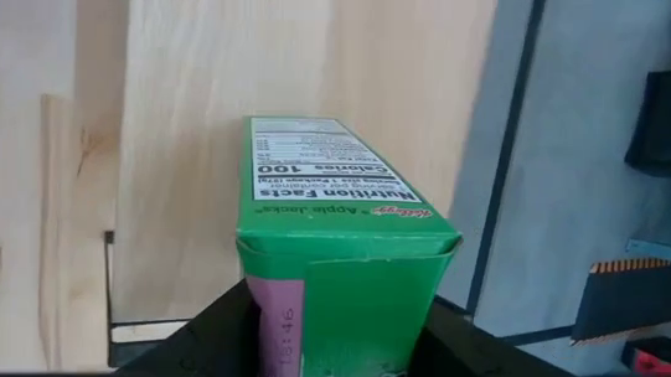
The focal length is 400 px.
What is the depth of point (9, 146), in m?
0.275
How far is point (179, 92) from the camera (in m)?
0.171
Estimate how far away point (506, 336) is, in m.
2.011
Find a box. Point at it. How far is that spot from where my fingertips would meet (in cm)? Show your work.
Where the fingertips would meet: pixel (319, 294), depth ≈ 10.9 cm
Box: pixel (347, 242), depth ≈ 6.7 cm
Ahead = object depth − fingertip depth = 6.7 − 10.9 = -4.2 cm
Right of the fingertips ≈ 0.1 cm
Down from the fingertips ≈ -1.6 cm
Straight-line distance = √(ahead² + right² + down²) = √((-4.2)² + 0.1² + (-1.6)²) = 4.5 cm
